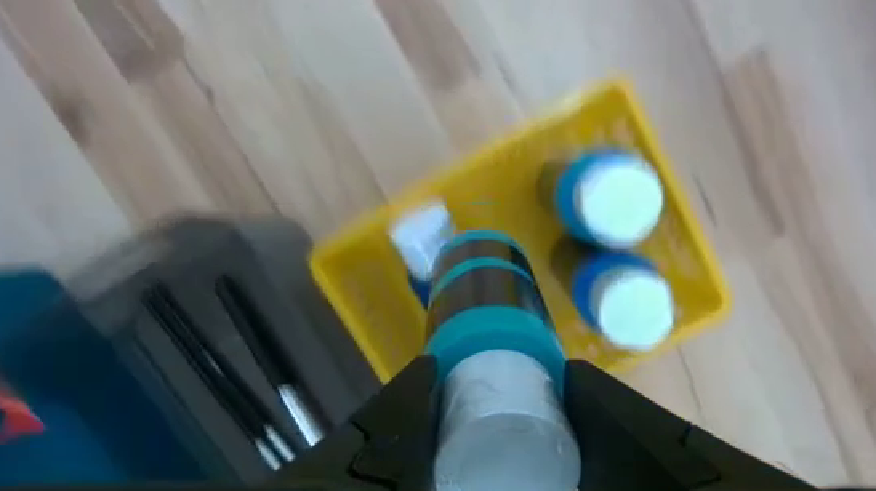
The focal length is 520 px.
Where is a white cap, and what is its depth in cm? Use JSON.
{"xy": [508, 461], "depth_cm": 9.0}
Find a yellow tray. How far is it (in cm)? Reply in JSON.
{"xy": [487, 189], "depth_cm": 27.0}
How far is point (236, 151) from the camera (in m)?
0.28
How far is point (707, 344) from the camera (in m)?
0.29
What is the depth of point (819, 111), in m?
0.26
